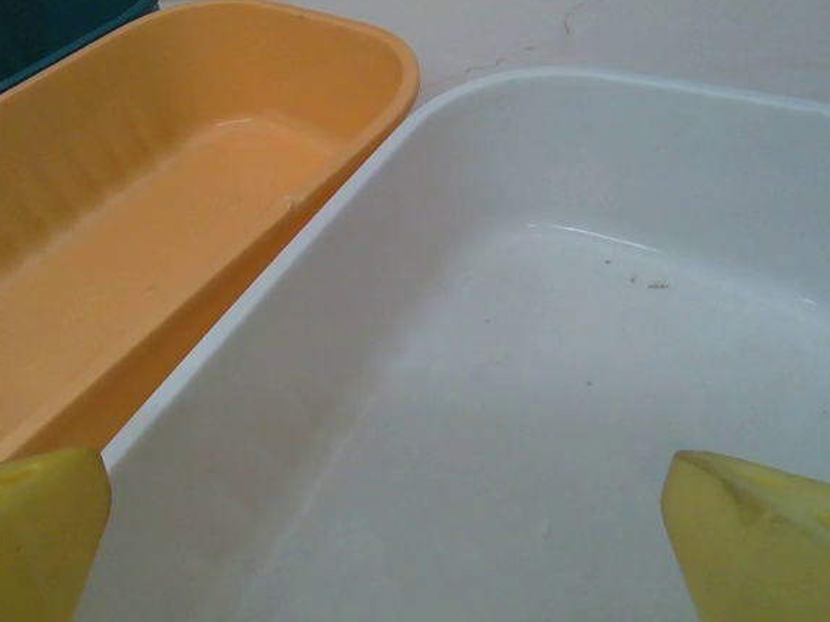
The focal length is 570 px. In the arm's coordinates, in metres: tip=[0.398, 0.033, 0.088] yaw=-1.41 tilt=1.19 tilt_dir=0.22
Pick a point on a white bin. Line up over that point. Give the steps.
White bin: pixel (566, 364)
Where the gripper would land: (425, 582)
Error right in the image ≈ 0.050 m
Error up in the image ≈ 0.062 m
Image right, in the arm's axes = (cos(yaw), sin(yaw)) = (cos(-1.41), sin(-1.41)) = (0.160, -0.987)
Image up, in the arm's axes = (-sin(yaw), cos(yaw)) = (0.987, 0.160)
Move = error right * image right + error up * image up = 0.050 * (0.160, -0.987) + 0.062 * (0.987, 0.160) = (0.069, -0.039) m
Goal = tip + move = (0.398, 0.033) + (0.069, -0.039) = (0.467, -0.006) m
Length of the move = sqrt(0.069^2 + (-0.039)^2) = 0.079 m
Lined up before moving (within 0.02 m)? 0.079 >= 0.02, so no
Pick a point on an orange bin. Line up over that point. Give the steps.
Orange bin: pixel (179, 192)
Where the gripper would land: (425, 582)
Error right in the image ≈ -0.110 m
Error up in the image ≈ 0.173 m
Image right, in the arm's axes = (cos(yaw), sin(yaw)) = (cos(-1.41), sin(-1.41)) = (0.160, -0.987)
Image up, in the arm's axes = (-sin(yaw), cos(yaw)) = (0.987, 0.160)
Move = error right * image right + error up * image up = -0.110 * (0.160, -0.987) + 0.173 * (0.987, 0.160) = (0.153, 0.136) m
Goal = tip + move = (0.398, 0.033) + (0.153, 0.136) = (0.551, 0.169) m
Length of the move = sqrt(0.153^2 + 0.136^2) = 0.205 m
Lined up before moving (within 0.02 m)? 0.205 >= 0.02, so no
